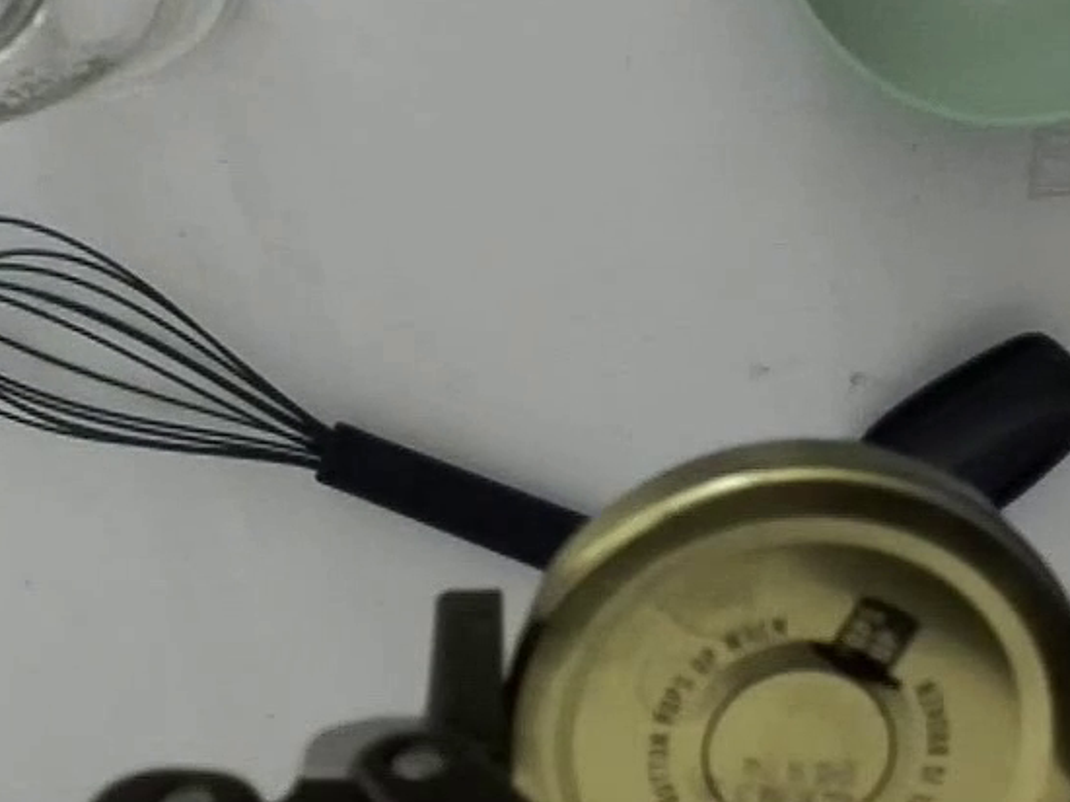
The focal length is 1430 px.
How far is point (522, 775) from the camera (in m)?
0.17
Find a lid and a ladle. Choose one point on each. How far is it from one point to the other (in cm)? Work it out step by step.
Lid: pixel (792, 756), depth ≈ 16.7 cm
Ladle: pixel (993, 415), depth ≈ 46.6 cm
Gap in the image plane ≈ 13.3 cm
Depth gap = 46.6 - 16.7 = 29.9 cm
Straight-line distance = √(gap in the image plane² + depth gap²) = √(13.3² + 29.9²) = 32.7 cm
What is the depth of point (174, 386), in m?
0.48
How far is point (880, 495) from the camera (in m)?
0.16
